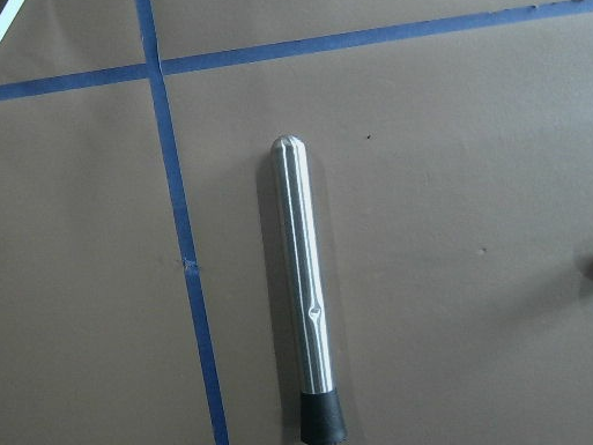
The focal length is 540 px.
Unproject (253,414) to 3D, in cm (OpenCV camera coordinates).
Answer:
(-3.0, 13.5, 37.2)

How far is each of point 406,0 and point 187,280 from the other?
0.242 m

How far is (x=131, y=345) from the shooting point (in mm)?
361

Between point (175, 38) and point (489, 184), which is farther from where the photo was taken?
point (489, 184)

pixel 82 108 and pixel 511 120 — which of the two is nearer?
pixel 82 108

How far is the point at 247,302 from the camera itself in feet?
1.213

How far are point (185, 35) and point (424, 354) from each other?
27.5 cm

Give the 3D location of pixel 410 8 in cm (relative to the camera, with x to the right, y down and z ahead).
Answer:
(7.8, -14.6, 37.6)

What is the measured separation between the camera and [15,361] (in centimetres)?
35.3

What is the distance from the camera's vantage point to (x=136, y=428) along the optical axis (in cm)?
36.3

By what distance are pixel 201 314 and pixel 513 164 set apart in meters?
0.243

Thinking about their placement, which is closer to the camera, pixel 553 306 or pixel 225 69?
pixel 225 69

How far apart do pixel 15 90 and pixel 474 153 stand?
31.3cm

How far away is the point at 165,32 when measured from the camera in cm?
35.9

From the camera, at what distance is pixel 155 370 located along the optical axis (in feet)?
1.192

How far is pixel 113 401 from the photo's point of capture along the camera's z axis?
1.183ft

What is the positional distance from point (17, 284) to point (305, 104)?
229 mm

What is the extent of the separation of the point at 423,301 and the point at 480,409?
9.1cm

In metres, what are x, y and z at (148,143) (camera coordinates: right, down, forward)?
(-0.099, -0.053, 0.359)

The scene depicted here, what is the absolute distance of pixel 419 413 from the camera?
1.261 feet

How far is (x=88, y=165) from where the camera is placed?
1.166 ft
